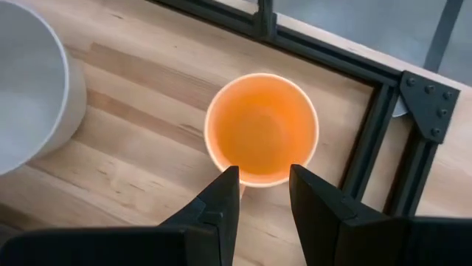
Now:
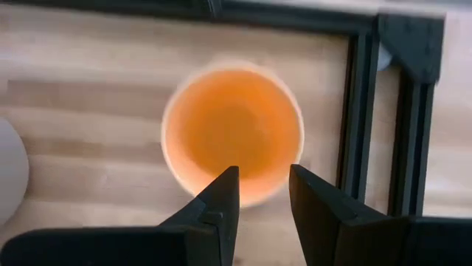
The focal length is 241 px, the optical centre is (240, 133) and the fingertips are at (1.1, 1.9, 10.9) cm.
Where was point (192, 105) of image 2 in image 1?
[234, 101]
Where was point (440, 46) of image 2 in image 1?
[451, 113]
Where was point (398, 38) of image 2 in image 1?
[416, 98]
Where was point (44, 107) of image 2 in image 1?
[111, 71]
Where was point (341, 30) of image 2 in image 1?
[369, 77]
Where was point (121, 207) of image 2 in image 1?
[142, 170]
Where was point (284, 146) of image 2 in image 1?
[296, 154]
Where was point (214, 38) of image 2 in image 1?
[264, 55]
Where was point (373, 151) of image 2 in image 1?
[371, 187]
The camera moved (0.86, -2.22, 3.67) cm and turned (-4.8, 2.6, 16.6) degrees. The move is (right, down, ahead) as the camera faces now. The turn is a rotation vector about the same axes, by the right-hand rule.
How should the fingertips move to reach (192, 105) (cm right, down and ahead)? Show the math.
In image 1: (234, 101)
Lens distortion: small
Corrected for the turn = (234, 101) rotated by (4.8, -2.6, -16.6) degrees = (211, 85)
Shift in y = 85 − 105 = -20 px
Pixels from centre = 85 − 133 = -48 px
Depth = (focal length × move down − pixels from centre × move ahead) ÷ shift = (241 × (-2.22) − (-48) × 3.67) ÷ (-20) = (-535.02 − (-176.16)) ÷ (-20) = -358.86 ÷ (-20) = 17.9 cm
Right of the camera = (x − centre x) × depth ÷ focal length = (192 − 240) × 17.9 ÷ 241 = -3.6 cm
Down from the camera = (y − centre y) × depth ÷ focal length = (105 − 133) × 17.9 ÷ 241 = -2.1 cm
Offset = (right, down, depth) − fingertips = (-3.6, -2.1, 17.9) − (1.1, 1.9, 10.9) = (-4.7, -4.0, 7.0) cm
Is that point where the fingertips would close? no
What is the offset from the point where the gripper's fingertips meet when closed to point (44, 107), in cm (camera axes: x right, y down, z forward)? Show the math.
In image 1: (111, 71)
Lens distortion: small
Corrected for the turn = (111, 71) rotated by (4.8, -2.6, -16.6) degrees = (78, 91)
Shift in x = 78 − 44 = 34 px
Pixels from centre = 78 − 240 = -162 px
Depth = (focal length × move right − pixels from centre × move ahead) ÷ shift = (241 × 0.86 − (-162) × 3.67) ÷ 34 = (207.26 − (-594.54)) ÷ 34 = 801.8 ÷ 34 = 23.6 cm
Right of the camera ≈ -19.5 cm
Down from the camera ≈ -2.6 cm
Offset = (right, down, depth) − fingertips = (-19.5, -2.6, 23.6) − (1.1, 1.9, 10.9) = (-20.6, -4.5, 12.7) cm
Is that point where the fingertips would close? no
